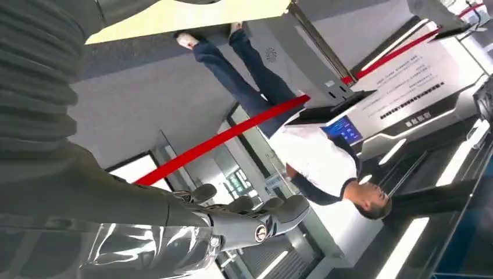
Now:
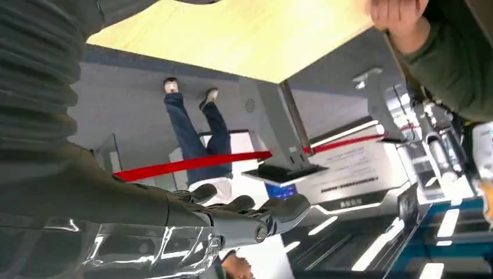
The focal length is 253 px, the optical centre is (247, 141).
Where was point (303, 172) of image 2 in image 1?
[348, 104]
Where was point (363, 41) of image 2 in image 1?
out of view
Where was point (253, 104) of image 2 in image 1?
[273, 53]
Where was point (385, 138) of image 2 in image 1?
[439, 34]
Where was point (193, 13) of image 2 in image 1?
out of view
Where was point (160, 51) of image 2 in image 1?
[134, 29]
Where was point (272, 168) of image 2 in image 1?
[314, 110]
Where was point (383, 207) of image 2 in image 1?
[459, 112]
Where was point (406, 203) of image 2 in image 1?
[486, 99]
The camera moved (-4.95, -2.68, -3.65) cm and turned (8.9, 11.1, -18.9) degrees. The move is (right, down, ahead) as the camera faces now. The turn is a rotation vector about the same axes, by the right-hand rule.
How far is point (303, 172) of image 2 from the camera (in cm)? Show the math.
In image 1: (348, 104)
Lens distortion: small
With the camera's turn undone = (348, 104) rotated by (-8.9, -11.1, 18.9) degrees = (295, 169)
Parallax in x = 295 - 303 = -8 px, too small to triangulate
Estimated depth ≈ 145.9 cm
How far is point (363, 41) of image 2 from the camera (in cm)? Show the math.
In image 1: out of view, so can't triangulate
Estimated depth ≈ 248.6 cm
